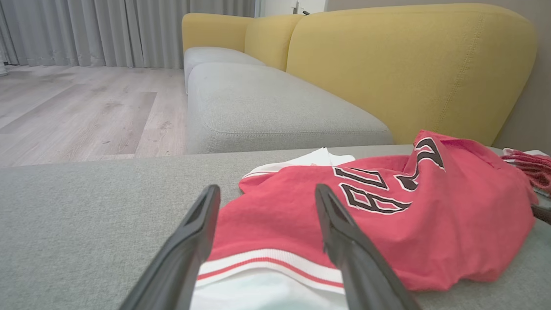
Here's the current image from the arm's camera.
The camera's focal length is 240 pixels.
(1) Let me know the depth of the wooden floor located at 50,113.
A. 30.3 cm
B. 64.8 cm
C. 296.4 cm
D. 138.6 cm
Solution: D
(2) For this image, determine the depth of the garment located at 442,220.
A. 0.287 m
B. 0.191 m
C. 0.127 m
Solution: B
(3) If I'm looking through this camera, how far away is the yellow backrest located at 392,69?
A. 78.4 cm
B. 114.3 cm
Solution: A
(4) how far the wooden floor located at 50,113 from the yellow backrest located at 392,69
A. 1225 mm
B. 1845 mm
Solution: B
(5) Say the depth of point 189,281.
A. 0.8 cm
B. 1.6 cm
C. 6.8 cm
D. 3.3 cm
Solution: C
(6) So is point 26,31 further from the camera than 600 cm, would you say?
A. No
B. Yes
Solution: A
